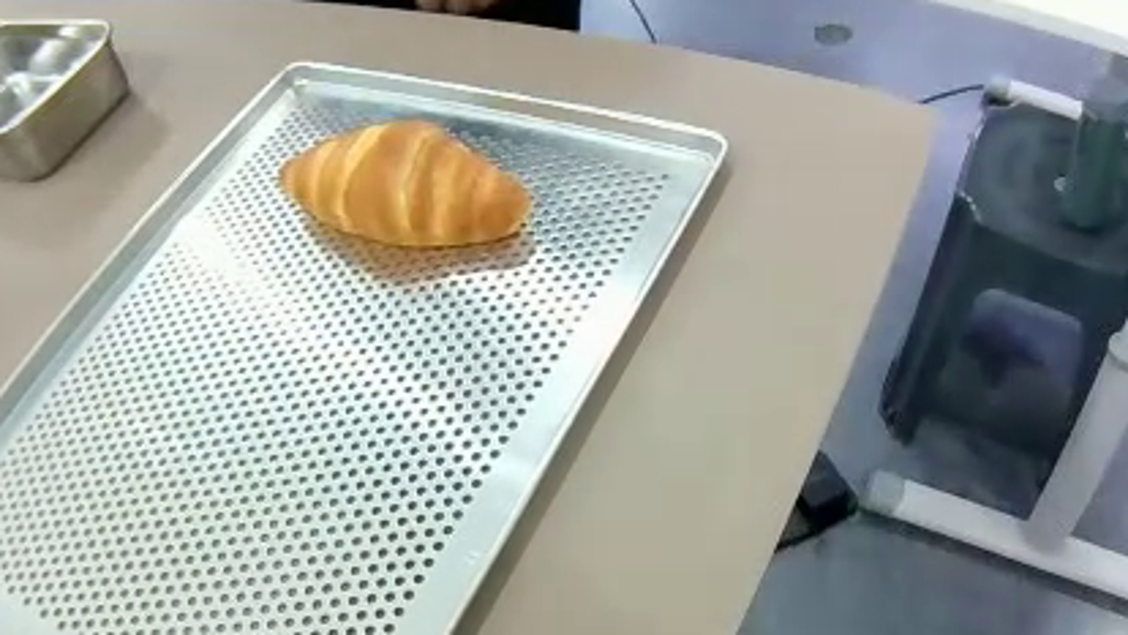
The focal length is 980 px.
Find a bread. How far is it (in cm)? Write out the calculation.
Pixel: (407, 183)
Edge pixels: (405, 121), (405, 249)
Size in pixels = 249 - 121 = 128 px
True size ≈ 6.7 cm
Distance from the camera = focal length * true size / size in pixels = 980 * 6.7 / 128 = 51.3 cm
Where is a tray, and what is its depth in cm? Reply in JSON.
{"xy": [273, 513], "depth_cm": 43.6}
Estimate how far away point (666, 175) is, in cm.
49.9
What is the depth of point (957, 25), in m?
1.86
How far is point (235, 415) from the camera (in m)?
0.47
